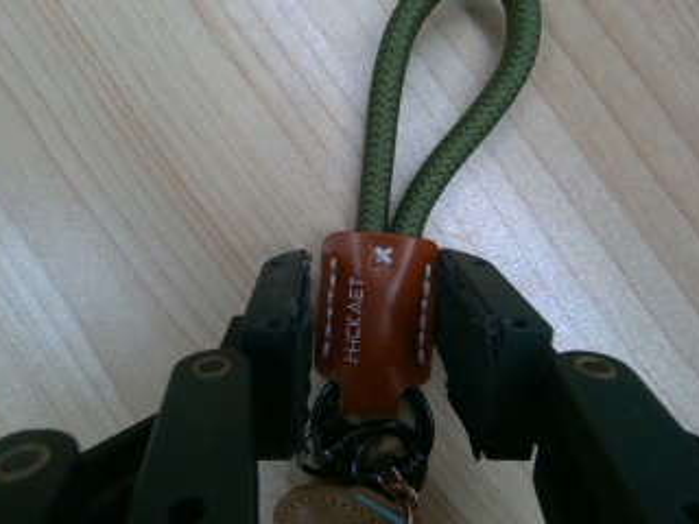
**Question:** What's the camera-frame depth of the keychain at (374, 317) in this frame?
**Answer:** ~8.5 cm

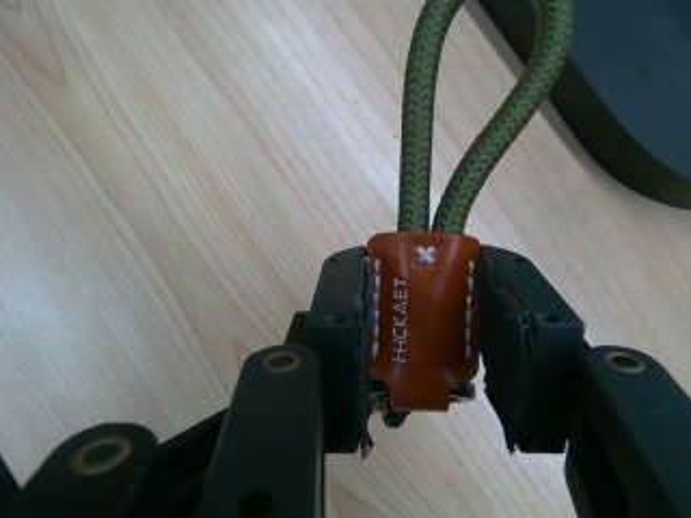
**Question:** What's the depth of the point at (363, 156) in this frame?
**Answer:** ~21.4 cm

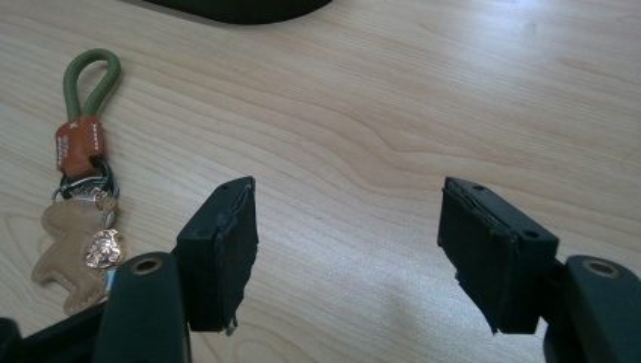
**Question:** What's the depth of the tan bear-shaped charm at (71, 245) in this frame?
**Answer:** ~15.5 cm

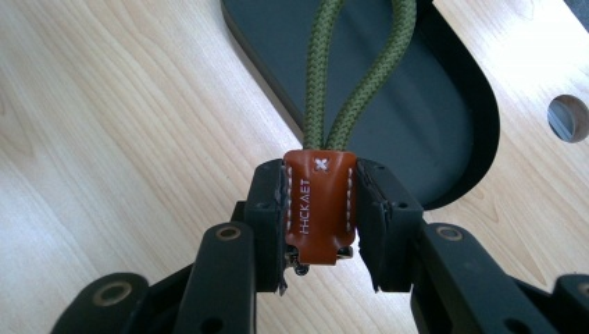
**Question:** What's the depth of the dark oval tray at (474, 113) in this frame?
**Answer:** ~28.0 cm

